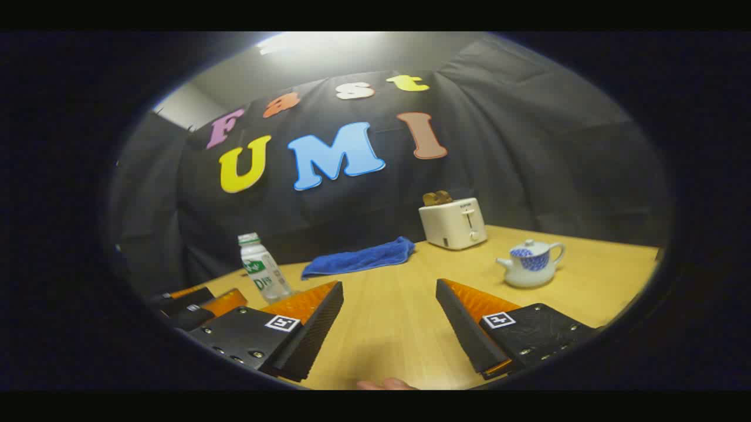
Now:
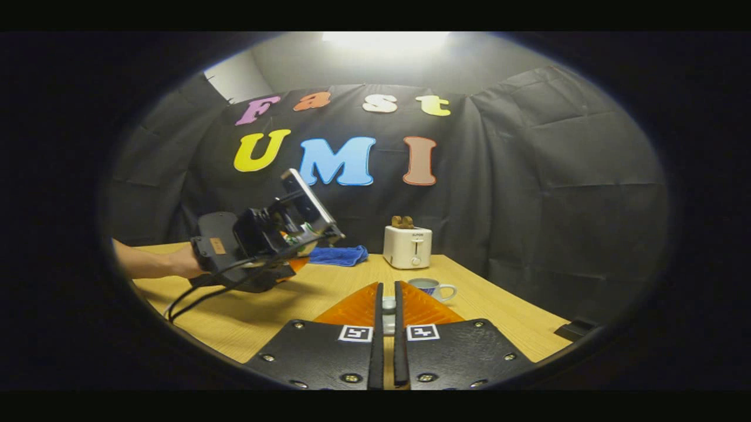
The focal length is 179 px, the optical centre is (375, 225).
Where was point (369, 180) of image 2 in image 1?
[381, 164]
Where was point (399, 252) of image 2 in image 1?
[452, 230]
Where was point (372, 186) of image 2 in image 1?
[386, 169]
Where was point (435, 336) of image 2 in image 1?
on the gripper
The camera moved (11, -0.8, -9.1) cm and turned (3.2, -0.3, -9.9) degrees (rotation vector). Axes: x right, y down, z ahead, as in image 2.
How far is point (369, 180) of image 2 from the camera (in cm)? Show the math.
In image 1: (381, 164)
Lens distortion: too large to triangulate
Depth by eye ≈ 73.5 cm
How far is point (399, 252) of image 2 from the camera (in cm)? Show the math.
In image 1: (452, 230)
Lens distortion: small
Corrected for the turn = (452, 230) rotated by (-3.2, 0.3, 9.9) degrees = (451, 253)
Parallax in x = 451 - 399 = 52 px
Pixels from centre = 451 - 375 = 76 px
Depth = (focal length · move right - pixels from centre · move ahead) / parallax = (179 · 11 - 76 · (-9.1)) / 52 = (1969 - (-691.6)) / 52 = 2660.6 / 52 = 51.2 cm
